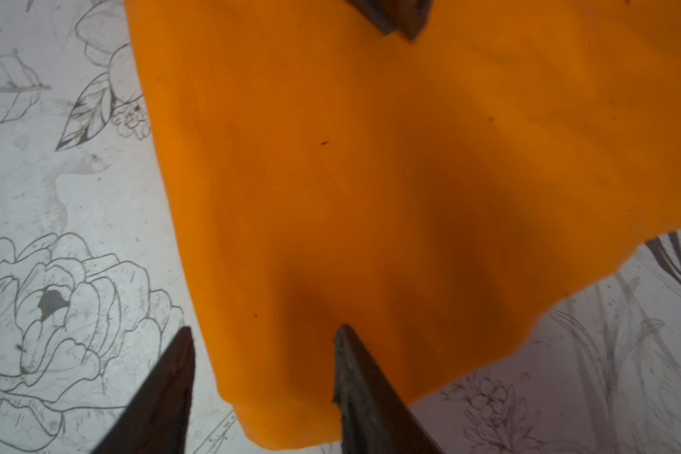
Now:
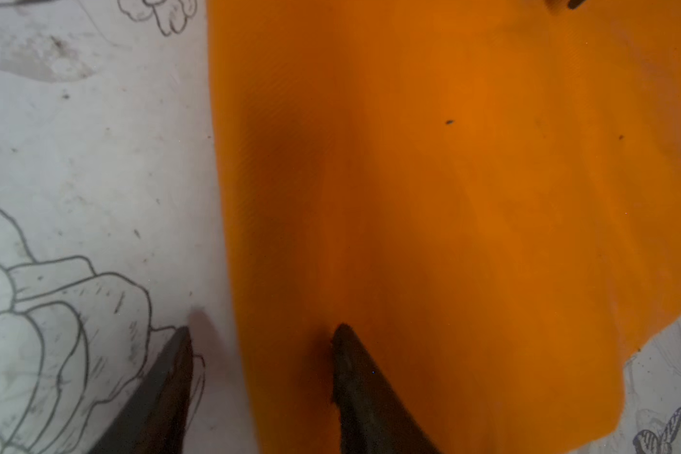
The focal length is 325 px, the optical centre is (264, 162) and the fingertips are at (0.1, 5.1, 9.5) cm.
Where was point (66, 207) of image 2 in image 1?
[103, 230]
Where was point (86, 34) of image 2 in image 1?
[105, 149]
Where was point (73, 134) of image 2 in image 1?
[104, 195]
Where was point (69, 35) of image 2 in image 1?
[98, 152]
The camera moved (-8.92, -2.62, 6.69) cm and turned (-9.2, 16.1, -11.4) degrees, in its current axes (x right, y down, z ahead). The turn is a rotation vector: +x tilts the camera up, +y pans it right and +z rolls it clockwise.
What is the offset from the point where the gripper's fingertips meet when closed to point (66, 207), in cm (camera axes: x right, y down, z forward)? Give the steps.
Match in image 1: (103, 230)
Lens distortion: small
Corrected for the turn = (103, 230) rotated by (9.2, -16.1, 11.4) degrees = (-37, 136)
Shift in x = -37 - 66 = -103 px
Pixels from centre = -37 - 264 = -301 px
Depth = (focal length * move right - pixels from centre * move ahead) / shift = (325 * (-8.92) - (-301) * 6.69) / (-103) = (-2899 - (-2013.69)) / (-103) = -885.31 / (-103) = 8.6 cm
Right of the camera = (x - centre x) * depth / focal length = (66 - 264) * 8.6 / 325 = -5.2 cm
Down from the camera = (y - centre y) * depth / focal length = (207 - 162) * 8.6 / 325 = 1.2 cm
Offset = (right, down, depth) - fingertips = (-5.2, 1.2, 8.6) - (0.1, 5.1, 9.5) = (-5.3, -3.9, -0.9) cm
Between the fingers? no
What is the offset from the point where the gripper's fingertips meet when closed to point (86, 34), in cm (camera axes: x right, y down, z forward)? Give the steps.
Match in image 1: (105, 149)
Lens distortion: small
Corrected for the turn = (105, 149) rotated by (9.2, -16.1, 11.4) degrees = (-24, 37)
Shift in x = -24 - 86 = -110 px
Pixels from centre = -24 - 264 = -288 px
Depth = (focal length * move right - pixels from centre * move ahead) / shift = (325 * (-8.92) - (-288) * 6.69) / (-110) = (-2899 - (-1926.72)) / (-110) = -972.28 / (-110) = 8.8 cm
Right of the camera: about -4.8 cm
Down from the camera: about -3.2 cm
Offset = (right, down, depth) - fingertips = (-4.8, -3.2, 8.8) - (0.1, 5.1, 9.5) = (-4.9, -8.3, -0.7) cm
Between the fingers? no
